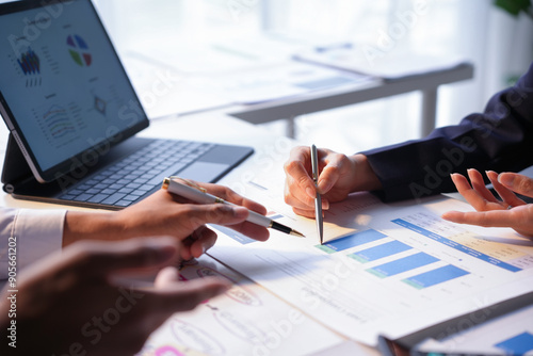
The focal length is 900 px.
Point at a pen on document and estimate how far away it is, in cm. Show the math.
Pixel: (210, 198)
Edge pixels: (163, 180), (304, 237)
Span in pixels = √((304 - 163)² + (237 - 180)²) = 152 px
Physical span ≈ 14.7 cm
Depth = focal length · physical span / span in pixels = 900 · 14.7 / 152 = 87.0 cm
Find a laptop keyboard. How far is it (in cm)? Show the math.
Pixel: (136, 173)
Edge pixels: (62, 199), (212, 144)
Span in pixels = √((212 - 62)² + (199 - 144)²) = 160 px
Physical span ≈ 18.8 cm
Depth = focal length · physical span / span in pixels = 900 · 18.8 / 160 = 105.8 cm
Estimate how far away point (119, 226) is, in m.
0.84
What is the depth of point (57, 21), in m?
1.09
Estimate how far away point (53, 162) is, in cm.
101.2
